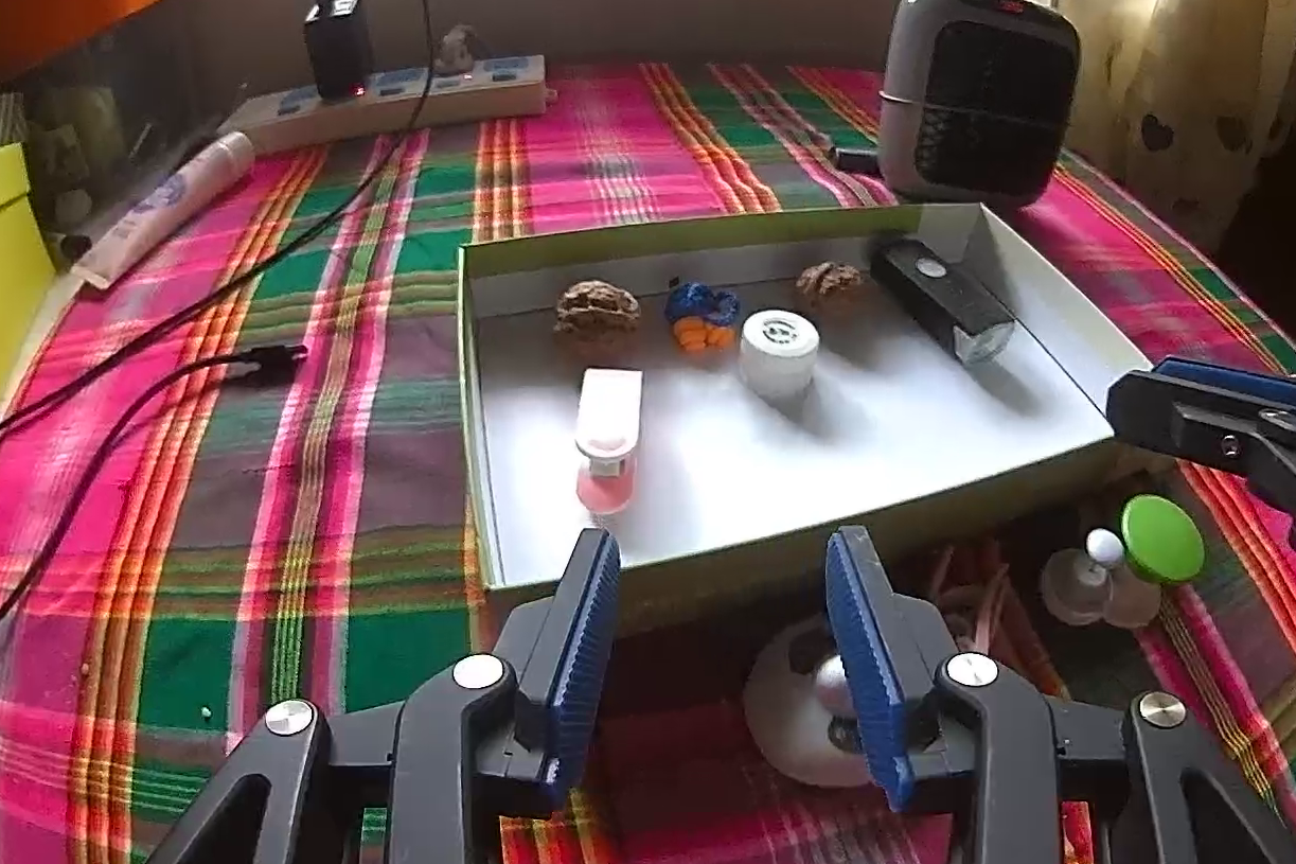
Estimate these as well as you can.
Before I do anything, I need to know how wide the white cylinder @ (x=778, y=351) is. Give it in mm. 27 millimetres
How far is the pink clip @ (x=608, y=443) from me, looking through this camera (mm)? 174 millimetres
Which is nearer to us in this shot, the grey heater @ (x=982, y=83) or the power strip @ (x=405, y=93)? the grey heater
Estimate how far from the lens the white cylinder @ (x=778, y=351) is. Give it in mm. 222 millimetres
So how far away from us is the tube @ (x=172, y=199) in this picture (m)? 0.275 metres
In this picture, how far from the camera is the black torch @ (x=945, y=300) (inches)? 9.9 inches
